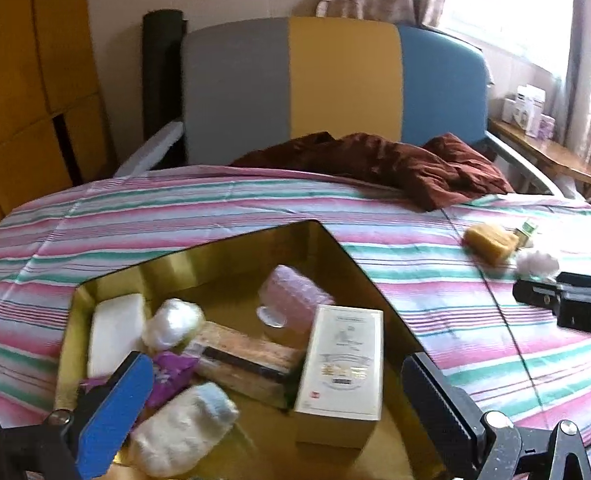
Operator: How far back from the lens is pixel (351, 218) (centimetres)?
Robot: Approximately 42.4 centimetres.
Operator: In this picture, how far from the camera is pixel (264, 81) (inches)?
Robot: Maybe 35.5 inches.
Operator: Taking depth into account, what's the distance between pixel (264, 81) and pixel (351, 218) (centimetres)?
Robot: ~71.1 centimetres
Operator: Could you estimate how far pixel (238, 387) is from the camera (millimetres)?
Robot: 211 millimetres or so.
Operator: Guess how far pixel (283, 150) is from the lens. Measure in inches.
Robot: 28.0 inches.
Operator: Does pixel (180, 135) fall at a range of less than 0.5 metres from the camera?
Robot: No.
